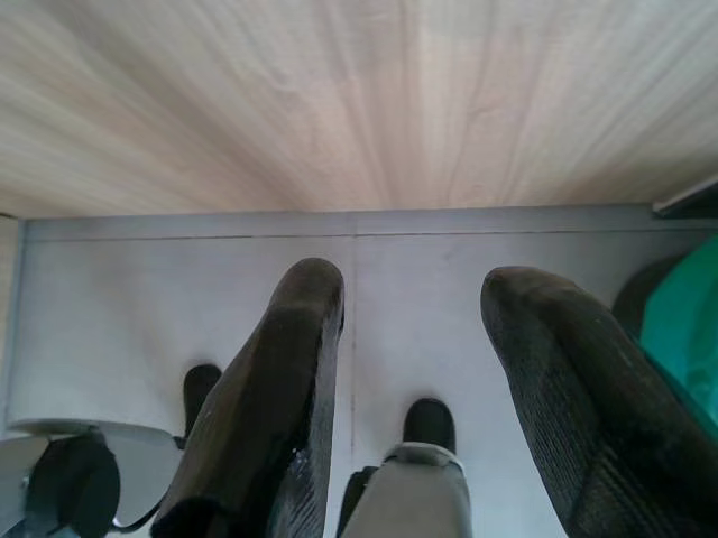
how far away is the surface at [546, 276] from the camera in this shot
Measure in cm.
8.3cm
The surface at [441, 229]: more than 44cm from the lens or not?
yes
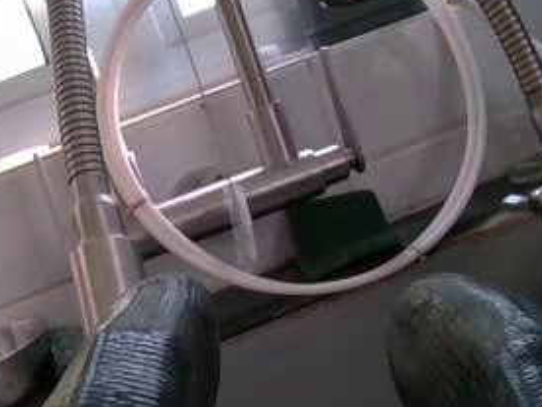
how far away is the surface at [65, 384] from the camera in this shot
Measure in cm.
7.0cm
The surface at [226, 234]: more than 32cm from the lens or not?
yes
